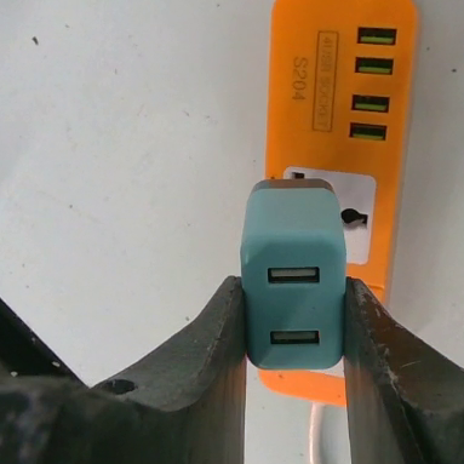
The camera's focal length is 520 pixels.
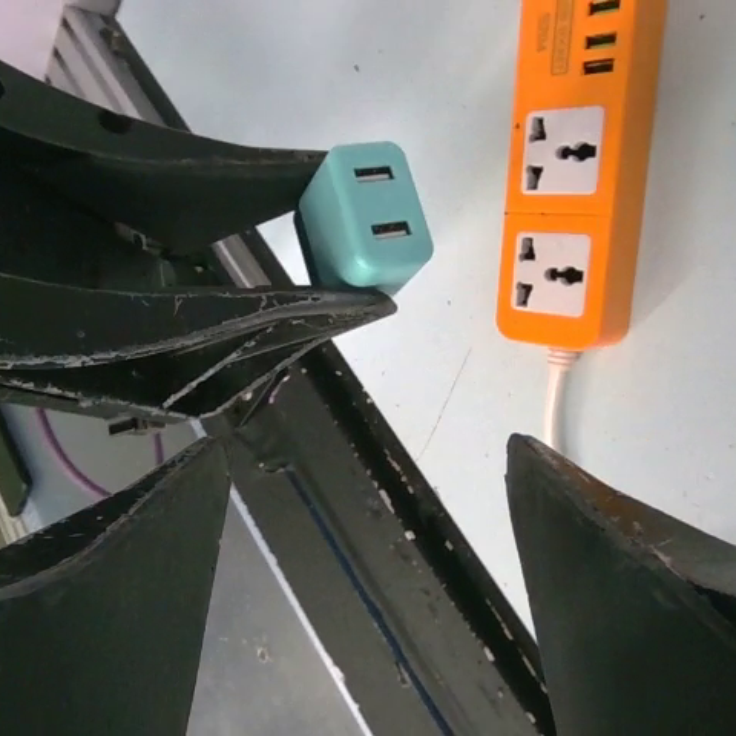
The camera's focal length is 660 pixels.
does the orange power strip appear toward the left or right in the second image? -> Right
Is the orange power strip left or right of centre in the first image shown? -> Right
